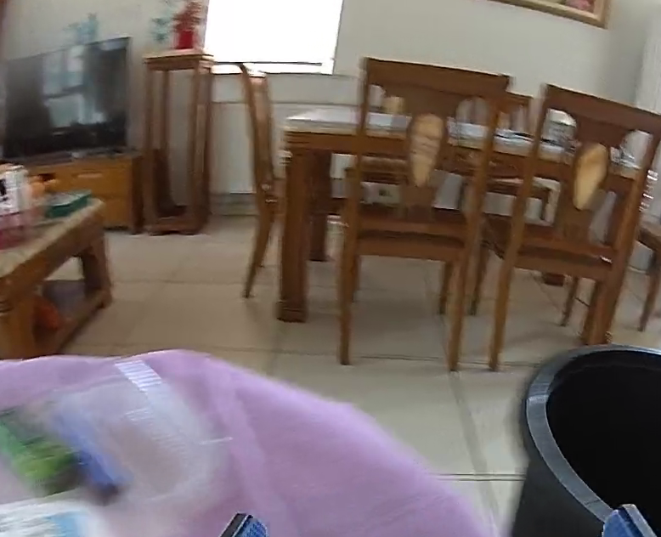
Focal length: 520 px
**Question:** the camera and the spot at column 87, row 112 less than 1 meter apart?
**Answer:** No.

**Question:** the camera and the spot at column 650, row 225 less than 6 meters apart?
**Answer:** Yes.

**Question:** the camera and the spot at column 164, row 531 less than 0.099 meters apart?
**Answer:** No.

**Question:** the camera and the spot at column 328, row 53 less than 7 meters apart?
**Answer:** Yes.

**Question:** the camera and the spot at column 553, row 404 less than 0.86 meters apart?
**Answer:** Yes.

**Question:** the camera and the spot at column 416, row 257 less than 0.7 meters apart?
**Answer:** No.

